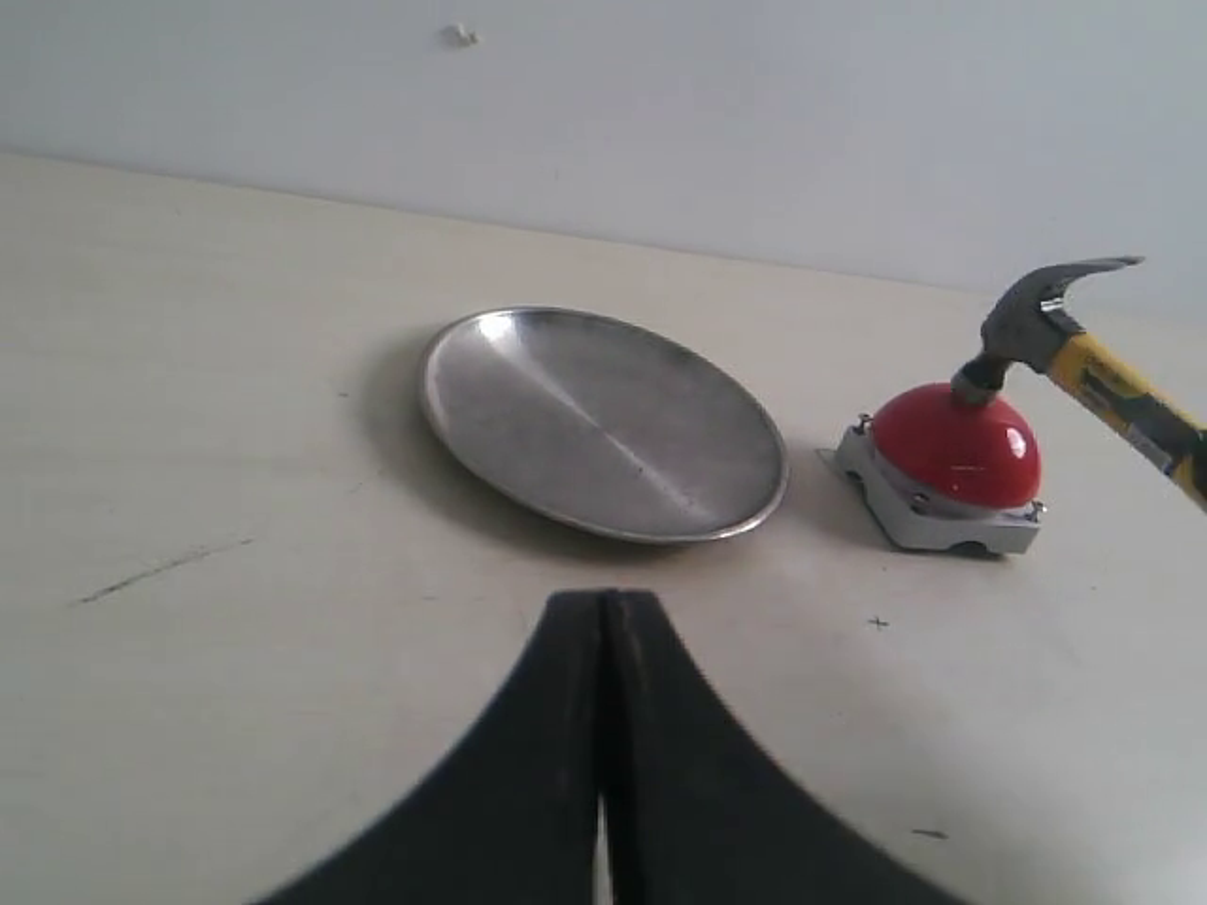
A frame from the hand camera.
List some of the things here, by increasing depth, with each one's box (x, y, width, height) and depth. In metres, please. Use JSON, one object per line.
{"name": "hammer with yellow handle", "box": [951, 256, 256, 253], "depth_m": 0.424}
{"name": "red push button", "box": [871, 383, 170, 126], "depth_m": 0.484}
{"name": "silver metal plate", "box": [421, 307, 367, 236], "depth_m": 0.508}

